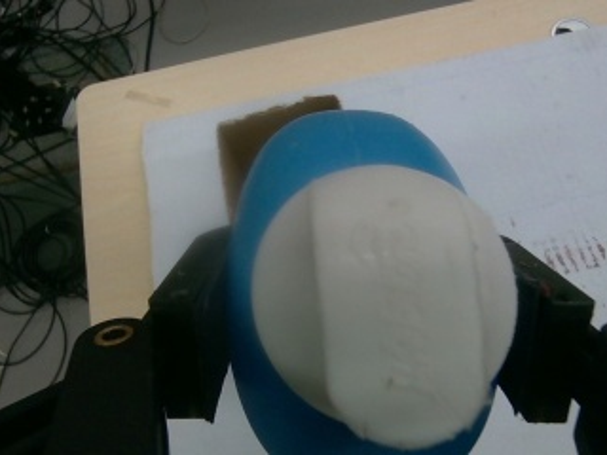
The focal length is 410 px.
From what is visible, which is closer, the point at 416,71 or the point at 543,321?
the point at 543,321

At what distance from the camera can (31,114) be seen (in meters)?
1.237

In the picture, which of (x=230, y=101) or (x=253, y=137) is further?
(x=230, y=101)

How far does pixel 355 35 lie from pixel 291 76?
0.337 ft

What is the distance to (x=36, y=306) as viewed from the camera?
1.162 metres

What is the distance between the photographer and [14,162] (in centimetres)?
123.6

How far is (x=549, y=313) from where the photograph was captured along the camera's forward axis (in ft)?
0.234

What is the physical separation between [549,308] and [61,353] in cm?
131.3

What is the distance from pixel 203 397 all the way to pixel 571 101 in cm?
54.8

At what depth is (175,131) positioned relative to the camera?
51.0 centimetres

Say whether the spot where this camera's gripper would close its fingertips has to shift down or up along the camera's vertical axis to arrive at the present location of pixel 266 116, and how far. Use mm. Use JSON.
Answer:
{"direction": "up", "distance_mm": 93}

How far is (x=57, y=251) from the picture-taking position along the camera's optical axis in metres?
1.152

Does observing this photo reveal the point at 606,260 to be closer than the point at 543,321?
No

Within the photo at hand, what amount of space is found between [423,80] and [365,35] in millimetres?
107

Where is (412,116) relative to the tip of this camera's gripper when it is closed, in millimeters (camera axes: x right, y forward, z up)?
(118, 371, 139)

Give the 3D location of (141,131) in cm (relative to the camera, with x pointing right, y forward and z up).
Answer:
(-20.8, 52.9, 12.3)

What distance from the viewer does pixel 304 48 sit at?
1.765ft

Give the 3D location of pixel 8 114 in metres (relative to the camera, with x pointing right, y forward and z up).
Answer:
(-0.900, 1.261, 0.345)

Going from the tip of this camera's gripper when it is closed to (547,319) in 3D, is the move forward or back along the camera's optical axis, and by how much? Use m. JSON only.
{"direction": "back", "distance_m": 0.042}

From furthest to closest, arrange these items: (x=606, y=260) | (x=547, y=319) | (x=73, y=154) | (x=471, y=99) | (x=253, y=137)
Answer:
(x=73, y=154), (x=471, y=99), (x=606, y=260), (x=253, y=137), (x=547, y=319)

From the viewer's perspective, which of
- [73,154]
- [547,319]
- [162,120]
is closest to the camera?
[547,319]

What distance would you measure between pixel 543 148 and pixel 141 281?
19.17 inches

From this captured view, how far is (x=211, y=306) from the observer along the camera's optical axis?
0.252 ft

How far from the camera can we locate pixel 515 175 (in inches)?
18.01

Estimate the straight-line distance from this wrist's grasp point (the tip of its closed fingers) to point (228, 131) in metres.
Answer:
0.229

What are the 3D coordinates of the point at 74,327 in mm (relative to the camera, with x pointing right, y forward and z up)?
(-629, 1135, -274)

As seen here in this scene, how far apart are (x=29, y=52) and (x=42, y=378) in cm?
102.4
